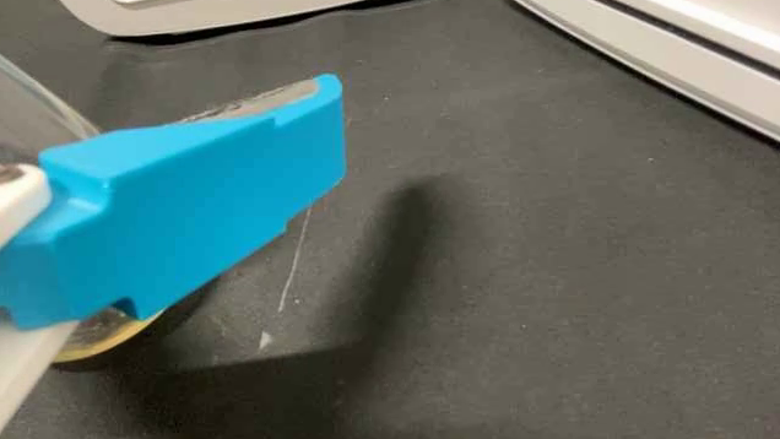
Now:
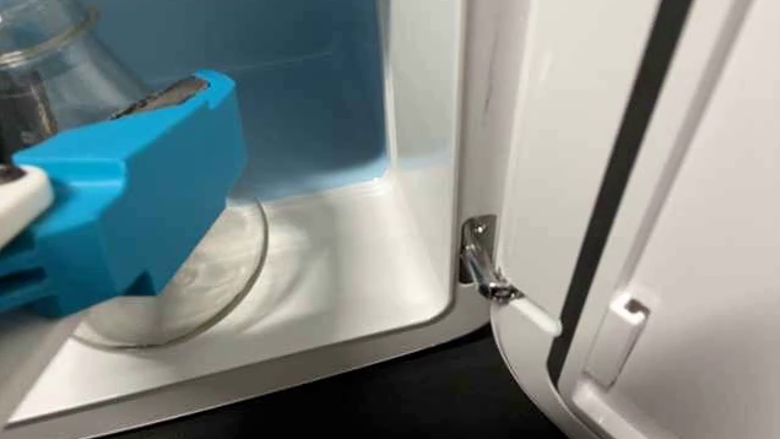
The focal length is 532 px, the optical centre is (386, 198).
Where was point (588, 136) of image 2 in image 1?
out of view
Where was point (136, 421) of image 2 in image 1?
[255, 12]
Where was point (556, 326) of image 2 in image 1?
out of view
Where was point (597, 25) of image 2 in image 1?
out of view
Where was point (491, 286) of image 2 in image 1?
out of view
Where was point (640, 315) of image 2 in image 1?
out of view
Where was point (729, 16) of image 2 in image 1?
out of view
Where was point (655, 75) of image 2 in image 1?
out of view
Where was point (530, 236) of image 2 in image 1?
out of view
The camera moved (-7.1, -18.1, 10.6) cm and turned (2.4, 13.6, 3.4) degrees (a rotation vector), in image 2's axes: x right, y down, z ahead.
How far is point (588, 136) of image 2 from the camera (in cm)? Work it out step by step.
In image 1: out of view, so can't triangulate
Depth ≈ 12.6 cm
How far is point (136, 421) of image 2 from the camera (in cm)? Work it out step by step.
In image 1: (255, 12)
Lens distortion: small
With the camera's turn undone = (255, 12) rotated by (-2.4, -13.6, -3.4) degrees = (101, 33)
Parallax in y = 33 − 421 = -388 px
Pixels from centre = 33 − 198 = -165 px
Depth = (focal length × move down − pixels from centre × move ahead) ÷ parallax = (532 × (-18.1) − (-165) × 10.6) ÷ (-388) = (-9629.2 − (-1749)) ÷ (-388) = -7880.2 ÷ (-388) = 20.3 cm
